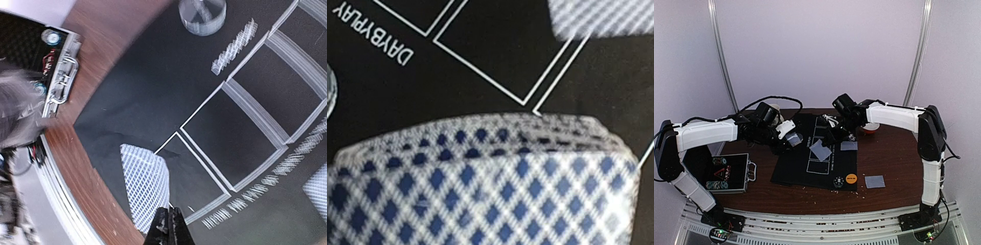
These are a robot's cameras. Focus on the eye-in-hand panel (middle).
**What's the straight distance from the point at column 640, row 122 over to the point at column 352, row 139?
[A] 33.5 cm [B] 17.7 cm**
B

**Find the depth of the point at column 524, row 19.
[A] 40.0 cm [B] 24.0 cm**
B

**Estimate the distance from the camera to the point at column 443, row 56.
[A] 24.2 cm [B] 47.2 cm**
A

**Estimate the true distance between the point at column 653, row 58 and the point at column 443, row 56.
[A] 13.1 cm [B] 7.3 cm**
A

